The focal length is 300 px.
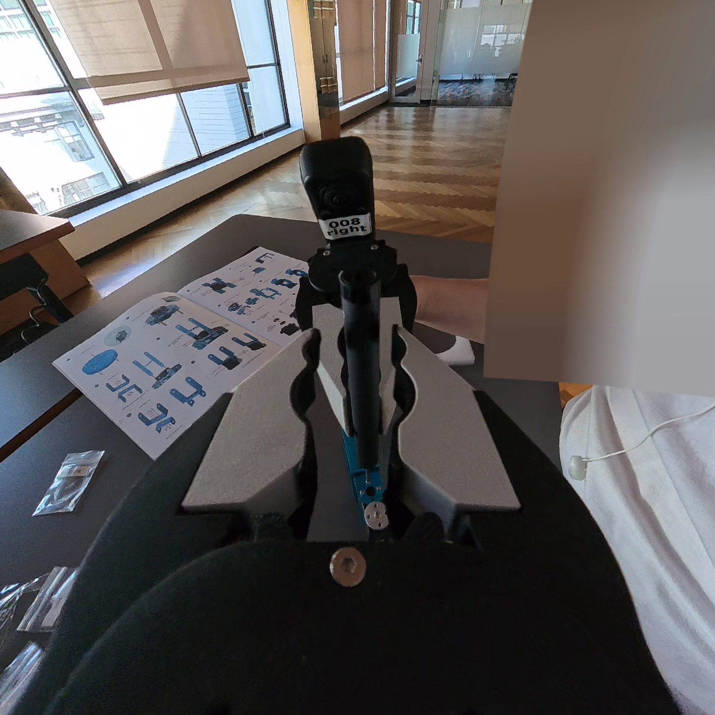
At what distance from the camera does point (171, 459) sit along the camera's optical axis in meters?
0.07

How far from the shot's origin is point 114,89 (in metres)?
2.89

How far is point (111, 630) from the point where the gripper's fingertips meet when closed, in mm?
127

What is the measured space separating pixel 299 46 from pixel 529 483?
22.427 feet

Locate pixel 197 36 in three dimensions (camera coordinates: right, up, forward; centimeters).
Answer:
(-186.4, 373.5, 348.8)

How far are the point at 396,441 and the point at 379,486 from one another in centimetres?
19.5

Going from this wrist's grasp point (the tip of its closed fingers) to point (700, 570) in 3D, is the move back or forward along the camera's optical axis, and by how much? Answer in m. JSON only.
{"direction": "forward", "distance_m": 0.032}

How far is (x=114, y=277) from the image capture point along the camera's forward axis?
102.15 inches

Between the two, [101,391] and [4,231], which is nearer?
[101,391]

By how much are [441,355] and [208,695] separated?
396 millimetres

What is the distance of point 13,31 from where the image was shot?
7.537 ft

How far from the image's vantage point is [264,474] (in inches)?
2.73

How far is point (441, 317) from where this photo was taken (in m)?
0.35

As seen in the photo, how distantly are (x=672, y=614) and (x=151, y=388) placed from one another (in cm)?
53.2

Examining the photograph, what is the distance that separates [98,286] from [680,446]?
11.064ft

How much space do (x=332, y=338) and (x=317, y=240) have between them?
535 millimetres

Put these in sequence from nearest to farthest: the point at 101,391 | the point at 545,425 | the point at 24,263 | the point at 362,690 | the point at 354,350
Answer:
the point at 362,690 < the point at 354,350 < the point at 545,425 < the point at 101,391 < the point at 24,263

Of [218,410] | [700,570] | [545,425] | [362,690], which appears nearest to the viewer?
[362,690]

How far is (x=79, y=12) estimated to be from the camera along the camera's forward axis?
2.54 metres

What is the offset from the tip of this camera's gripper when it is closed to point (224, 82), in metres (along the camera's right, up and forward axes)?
(-1.745, 3.597, 3.792)

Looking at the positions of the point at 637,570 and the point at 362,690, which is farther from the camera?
the point at 637,570

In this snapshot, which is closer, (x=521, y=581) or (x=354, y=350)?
(x=521, y=581)

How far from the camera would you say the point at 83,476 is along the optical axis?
31.7 centimetres

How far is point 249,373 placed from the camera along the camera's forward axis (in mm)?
397

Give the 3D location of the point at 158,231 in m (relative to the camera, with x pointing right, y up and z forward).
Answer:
(-2.172, 1.380, 3.273)

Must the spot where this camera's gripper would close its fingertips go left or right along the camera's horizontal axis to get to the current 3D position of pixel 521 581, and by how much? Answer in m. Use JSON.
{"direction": "right", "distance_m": 0.027}

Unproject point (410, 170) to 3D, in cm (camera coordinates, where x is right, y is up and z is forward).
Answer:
(75.2, 266.4, 427.9)
